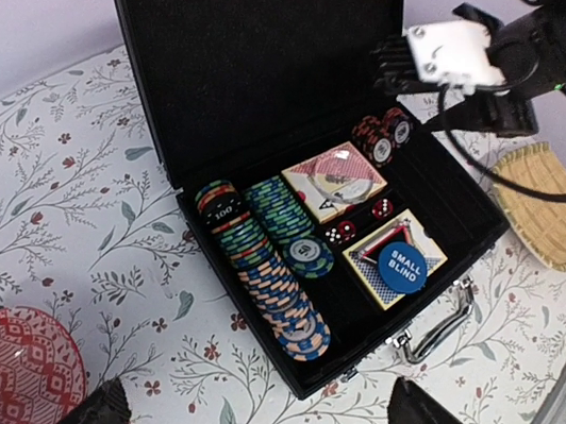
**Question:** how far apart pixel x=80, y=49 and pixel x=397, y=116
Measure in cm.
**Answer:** The distance from pixel x=80, y=49 to pixel x=397, y=116 is 44.9 cm.

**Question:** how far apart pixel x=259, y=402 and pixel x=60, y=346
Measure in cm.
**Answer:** The distance from pixel x=259, y=402 to pixel x=60, y=346 is 16.9 cm.

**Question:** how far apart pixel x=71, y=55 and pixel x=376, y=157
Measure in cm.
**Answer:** The distance from pixel x=71, y=55 to pixel x=376, y=157 is 44.7 cm.

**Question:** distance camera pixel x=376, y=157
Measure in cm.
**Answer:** The distance from the camera to pixel x=376, y=157 is 38.6 cm.

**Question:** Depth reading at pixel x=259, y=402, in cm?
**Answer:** Pixel x=259, y=402 is at a depth of 26.6 cm.

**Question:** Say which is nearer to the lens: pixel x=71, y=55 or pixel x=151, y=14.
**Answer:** Of pixel x=151, y=14 and pixel x=71, y=55, the one nearer the lens is pixel x=151, y=14.

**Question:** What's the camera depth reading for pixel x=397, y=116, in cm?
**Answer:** The depth of pixel x=397, y=116 is 39.7 cm.

